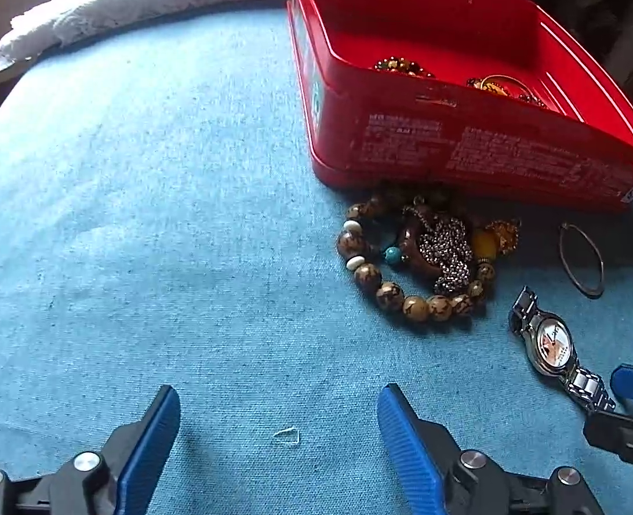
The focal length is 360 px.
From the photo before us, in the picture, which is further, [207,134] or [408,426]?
[207,134]

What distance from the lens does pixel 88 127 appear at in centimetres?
17.9

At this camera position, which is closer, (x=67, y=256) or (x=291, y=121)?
(x=67, y=256)

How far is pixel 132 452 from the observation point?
0.225 feet

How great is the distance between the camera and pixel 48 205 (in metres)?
0.150

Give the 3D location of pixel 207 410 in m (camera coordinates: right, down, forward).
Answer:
(-0.039, 0.055, 0.116)

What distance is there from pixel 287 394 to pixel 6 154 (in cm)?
24.1

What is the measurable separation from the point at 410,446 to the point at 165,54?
28.3 centimetres

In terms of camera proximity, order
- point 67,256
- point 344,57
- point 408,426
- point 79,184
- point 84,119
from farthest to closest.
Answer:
point 344,57 → point 84,119 → point 79,184 → point 67,256 → point 408,426

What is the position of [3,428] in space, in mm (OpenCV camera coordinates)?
(-134, 71, 95)

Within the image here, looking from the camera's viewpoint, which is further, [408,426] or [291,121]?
[291,121]

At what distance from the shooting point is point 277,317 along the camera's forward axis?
136 millimetres

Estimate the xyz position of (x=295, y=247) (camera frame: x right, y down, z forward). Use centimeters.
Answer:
(-0.9, -0.4, 15.2)

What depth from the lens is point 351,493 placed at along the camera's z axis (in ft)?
0.350

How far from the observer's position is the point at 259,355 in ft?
0.421

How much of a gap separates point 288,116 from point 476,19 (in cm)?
25.4

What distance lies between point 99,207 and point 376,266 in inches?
5.35

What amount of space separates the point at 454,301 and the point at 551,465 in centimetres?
9.3

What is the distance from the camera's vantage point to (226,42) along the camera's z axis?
23.1 centimetres

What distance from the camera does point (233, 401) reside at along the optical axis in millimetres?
119

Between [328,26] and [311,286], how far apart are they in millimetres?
237

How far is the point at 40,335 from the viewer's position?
0.118 m

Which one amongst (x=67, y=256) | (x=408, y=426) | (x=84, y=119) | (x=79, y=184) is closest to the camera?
(x=408, y=426)
